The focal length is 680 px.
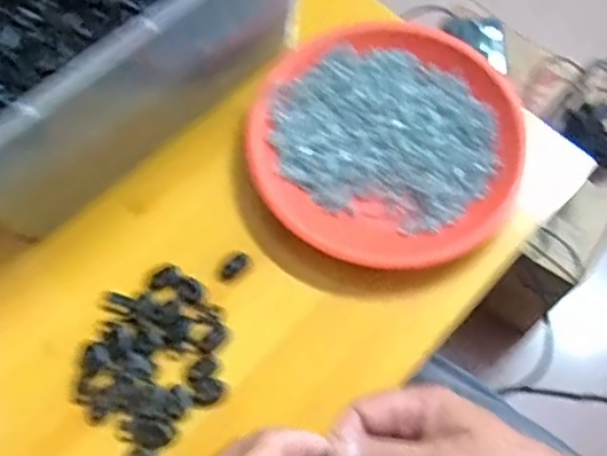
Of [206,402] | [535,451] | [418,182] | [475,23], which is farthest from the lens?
[475,23]

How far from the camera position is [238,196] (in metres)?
0.472

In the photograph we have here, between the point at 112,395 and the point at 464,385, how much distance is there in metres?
0.268

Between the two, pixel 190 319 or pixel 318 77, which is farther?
pixel 318 77

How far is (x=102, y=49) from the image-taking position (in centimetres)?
36.3

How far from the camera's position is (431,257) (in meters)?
0.453

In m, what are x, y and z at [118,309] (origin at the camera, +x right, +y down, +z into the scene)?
(-0.118, 0.052, 0.449)

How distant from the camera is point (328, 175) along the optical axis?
1.558 feet

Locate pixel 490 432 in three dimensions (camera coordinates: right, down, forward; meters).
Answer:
(0.097, 0.106, 0.345)

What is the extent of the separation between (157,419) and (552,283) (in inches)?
19.29

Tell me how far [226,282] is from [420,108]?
187 millimetres

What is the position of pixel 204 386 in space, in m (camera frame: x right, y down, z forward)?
(-0.061, 0.099, 0.431)

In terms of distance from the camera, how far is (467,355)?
103.4 centimetres

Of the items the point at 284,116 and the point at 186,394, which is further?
the point at 284,116

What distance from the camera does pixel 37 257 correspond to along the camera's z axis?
18.60 inches

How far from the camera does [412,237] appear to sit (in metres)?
0.460

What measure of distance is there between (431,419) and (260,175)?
0.200 meters

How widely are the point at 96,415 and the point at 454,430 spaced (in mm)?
218

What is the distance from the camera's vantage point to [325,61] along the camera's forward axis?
0.502 metres

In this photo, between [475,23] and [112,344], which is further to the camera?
[475,23]

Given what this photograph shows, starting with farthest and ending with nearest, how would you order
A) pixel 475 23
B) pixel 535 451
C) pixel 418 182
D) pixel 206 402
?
1. pixel 475 23
2. pixel 418 182
3. pixel 206 402
4. pixel 535 451

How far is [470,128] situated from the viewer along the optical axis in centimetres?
48.4

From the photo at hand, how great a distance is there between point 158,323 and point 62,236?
3.72 inches
